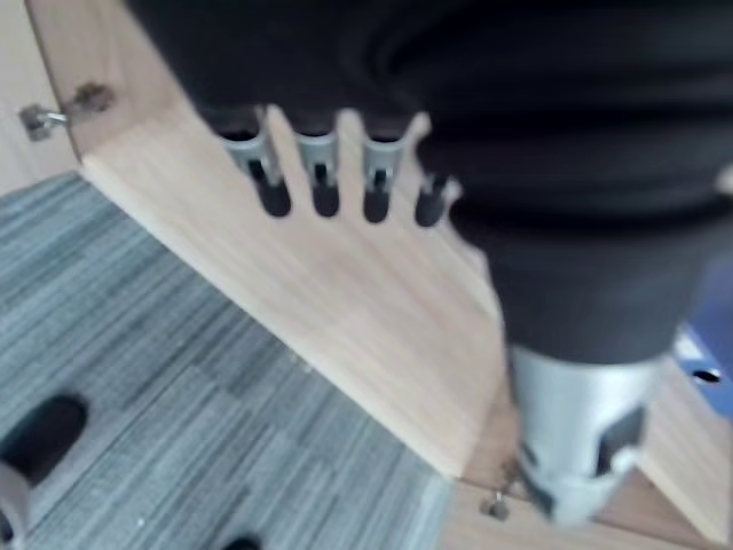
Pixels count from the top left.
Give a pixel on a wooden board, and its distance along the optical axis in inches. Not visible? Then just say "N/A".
x=345, y=311, 24.0 inches
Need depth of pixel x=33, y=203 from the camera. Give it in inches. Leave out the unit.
18.9
